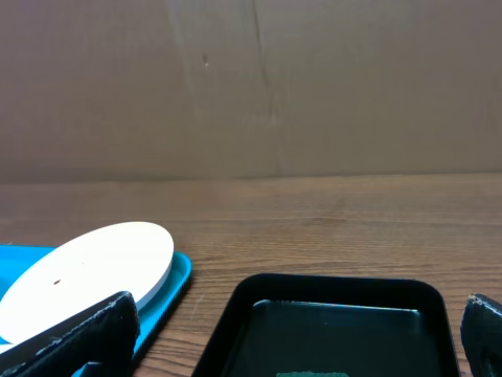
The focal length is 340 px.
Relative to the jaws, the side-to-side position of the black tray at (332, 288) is 3.2 cm to the right.
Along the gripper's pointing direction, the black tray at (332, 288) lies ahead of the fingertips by 18.8 cm.
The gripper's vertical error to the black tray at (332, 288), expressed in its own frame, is 15.5 cm down.
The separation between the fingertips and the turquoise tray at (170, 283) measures 33.7 cm.
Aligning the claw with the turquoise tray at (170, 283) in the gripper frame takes 14.8 cm to the left and 19.0 cm down.
